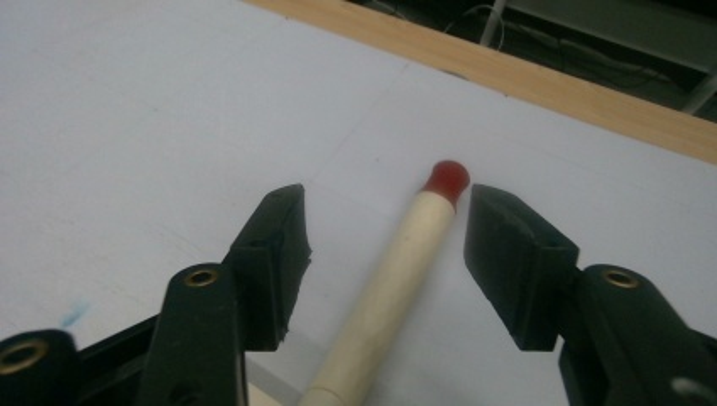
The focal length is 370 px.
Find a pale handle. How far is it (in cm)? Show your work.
Pixel: (398, 271)
Edges: (371, 279), (411, 302)
Size in pixels = √((411 − 371)² + (302 − 279)²) = 46 px
Actual size ≈ 2.0 cm
Depth = focal length × actual size ÷ size in pixels = 370 × 2.0 ÷ 46 = 16.1 cm
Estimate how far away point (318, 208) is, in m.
0.203
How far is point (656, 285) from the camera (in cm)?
19.0
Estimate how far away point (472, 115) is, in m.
0.263
